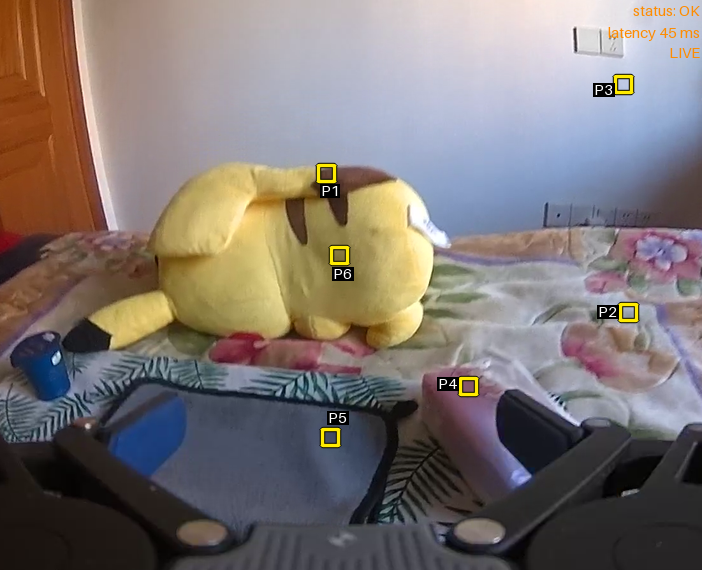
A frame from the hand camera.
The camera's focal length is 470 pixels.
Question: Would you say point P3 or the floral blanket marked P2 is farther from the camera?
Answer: Of point P3 and the floral blanket marked P2, the one with the larger depth is point P3.

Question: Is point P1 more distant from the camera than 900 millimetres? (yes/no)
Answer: no

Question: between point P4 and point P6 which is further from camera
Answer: Depth comparison of point P4 and point P6: the farther is point P6.

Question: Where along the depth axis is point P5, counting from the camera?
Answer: The z-distance from the camera to point P5 is 403 millimetres.

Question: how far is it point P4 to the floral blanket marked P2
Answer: The straight-line distance between point P4 and the floral blanket marked P2 is 356 millimetres.

